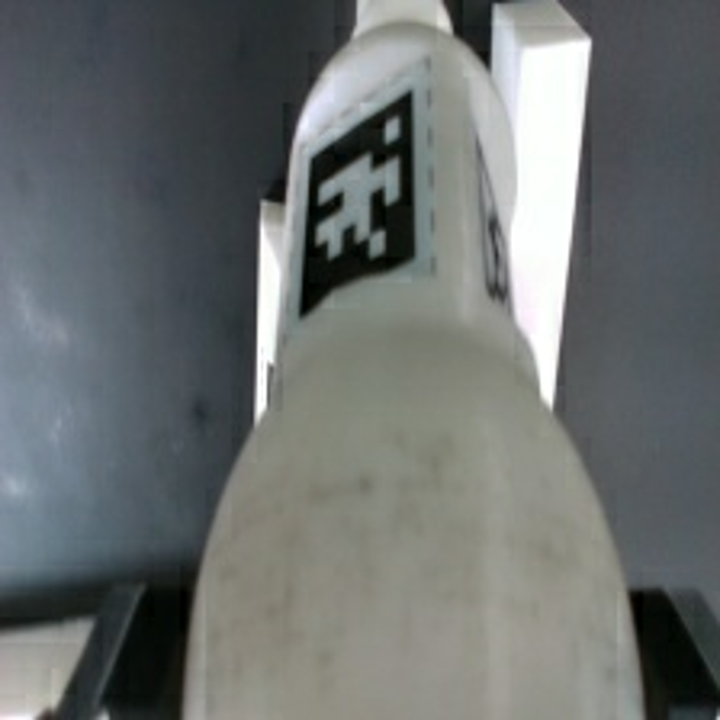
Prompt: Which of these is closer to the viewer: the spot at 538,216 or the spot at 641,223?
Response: The spot at 538,216

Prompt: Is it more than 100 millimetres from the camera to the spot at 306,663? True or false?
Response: False

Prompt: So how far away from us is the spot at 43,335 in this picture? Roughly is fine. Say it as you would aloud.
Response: One hundred ninety-eight millimetres

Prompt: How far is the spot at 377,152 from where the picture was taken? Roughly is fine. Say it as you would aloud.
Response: Ninety-seven millimetres

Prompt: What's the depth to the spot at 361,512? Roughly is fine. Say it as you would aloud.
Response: Sixty-five millimetres

